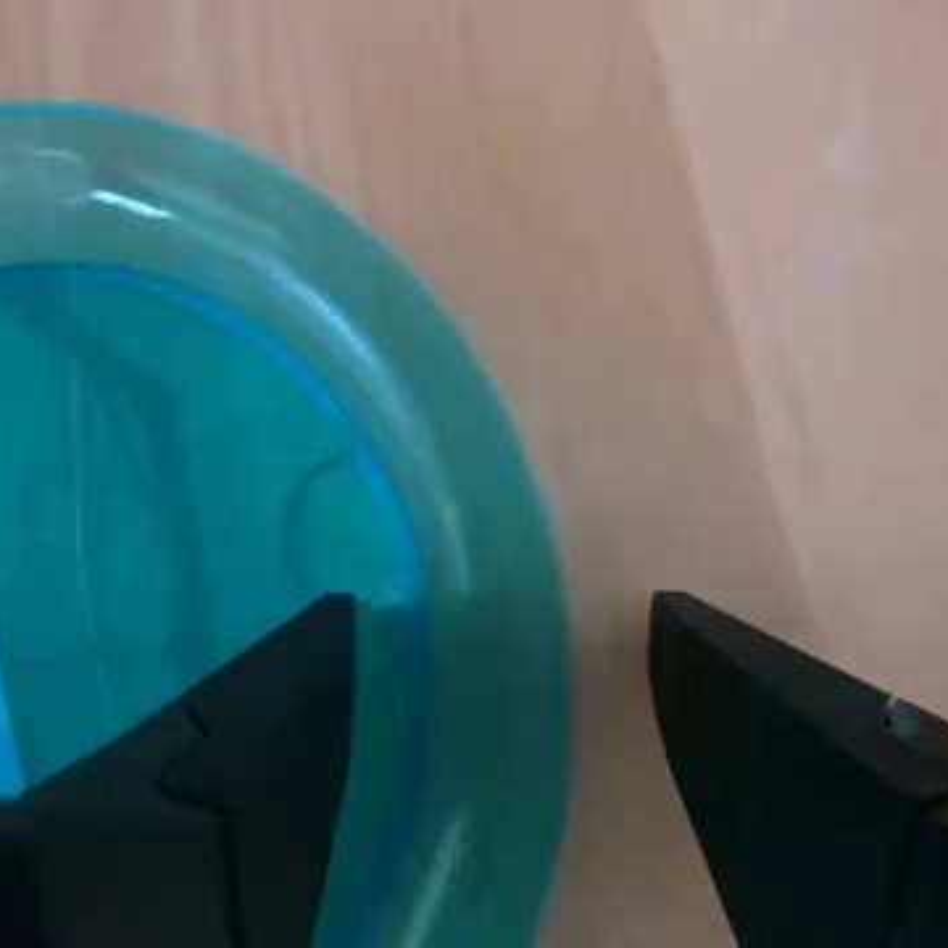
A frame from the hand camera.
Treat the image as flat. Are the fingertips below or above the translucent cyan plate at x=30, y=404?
below

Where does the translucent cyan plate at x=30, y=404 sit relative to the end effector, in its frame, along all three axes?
left by 6.7 cm, up by 2.2 cm, forward by 2.5 cm

